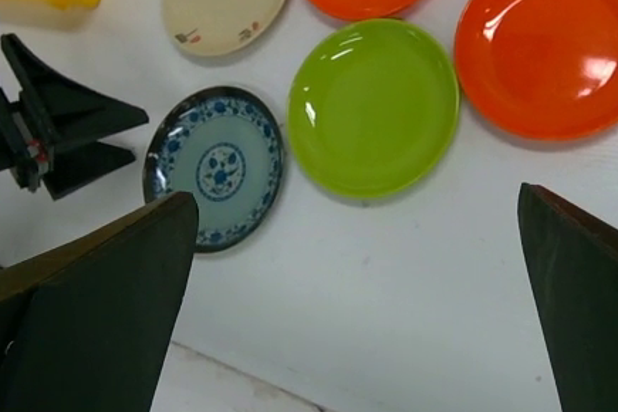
Query: in this photo, which way does the blue plate at pixel (218, 151) have to slide to end up at the orange plate at pixel (561, 37): right or left?
A. right
B. left
Result: A
Query: In the direction the gripper is pointing, would moving 50 centimeters take the fingertips beyond the blue plate at pixel (218, 151)?
A. Yes
B. No
Result: A
Query: The orange plate at pixel (561, 37) is the goal: which vertical direction on screen gets the blue plate at pixel (218, 151) there?
A. down
B. up
Result: B
